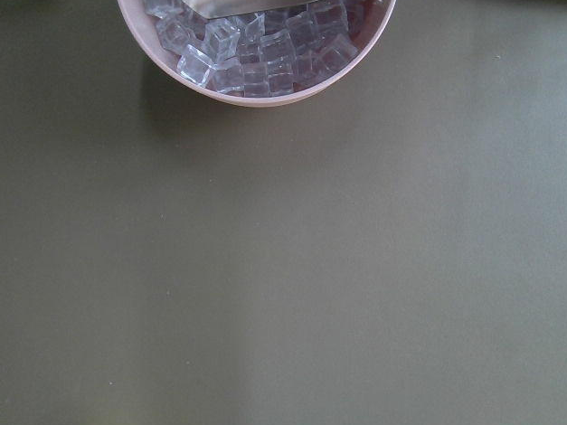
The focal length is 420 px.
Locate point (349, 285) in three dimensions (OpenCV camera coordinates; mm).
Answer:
(59, 65, 374)

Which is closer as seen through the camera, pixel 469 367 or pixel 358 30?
pixel 358 30

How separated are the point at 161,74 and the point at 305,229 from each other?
191mm

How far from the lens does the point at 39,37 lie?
0.378 meters

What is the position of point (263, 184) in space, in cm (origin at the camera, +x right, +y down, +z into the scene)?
(-1.8, -2.5, 37.6)

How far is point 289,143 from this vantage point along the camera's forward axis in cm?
37.7

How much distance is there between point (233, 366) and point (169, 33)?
0.282m

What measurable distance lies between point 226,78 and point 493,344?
32.4 centimetres

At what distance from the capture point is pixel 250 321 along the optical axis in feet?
1.224

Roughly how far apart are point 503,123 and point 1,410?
51.9 centimetres

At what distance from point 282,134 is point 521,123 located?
0.708ft

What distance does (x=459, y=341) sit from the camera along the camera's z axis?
373 millimetres

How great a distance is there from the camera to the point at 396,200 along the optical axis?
0.376m

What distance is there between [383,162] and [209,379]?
24.9 centimetres

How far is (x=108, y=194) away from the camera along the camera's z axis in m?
0.375

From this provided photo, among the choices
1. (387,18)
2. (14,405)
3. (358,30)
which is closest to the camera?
(387,18)

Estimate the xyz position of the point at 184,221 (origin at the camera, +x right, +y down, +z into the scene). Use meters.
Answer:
(-0.089, 0.009, 0.375)

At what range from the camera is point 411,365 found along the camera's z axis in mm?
372

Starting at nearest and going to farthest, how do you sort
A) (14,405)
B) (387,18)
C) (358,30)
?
1. (387,18)
2. (358,30)
3. (14,405)

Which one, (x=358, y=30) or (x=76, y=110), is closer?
(x=358, y=30)

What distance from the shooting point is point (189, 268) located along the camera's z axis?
0.374 m

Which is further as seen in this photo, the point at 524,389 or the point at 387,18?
the point at 524,389

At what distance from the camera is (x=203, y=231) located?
375 mm
